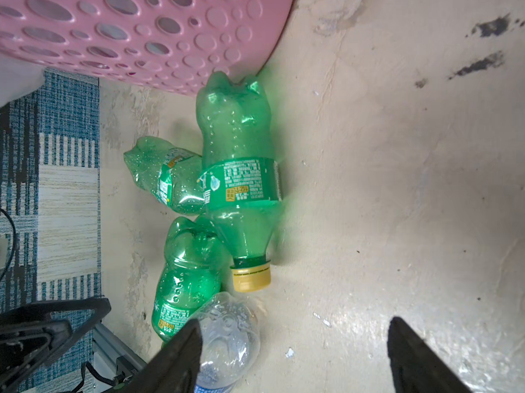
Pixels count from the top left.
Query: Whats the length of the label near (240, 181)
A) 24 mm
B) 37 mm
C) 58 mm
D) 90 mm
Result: C
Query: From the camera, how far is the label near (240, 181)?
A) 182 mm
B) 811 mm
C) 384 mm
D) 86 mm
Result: A
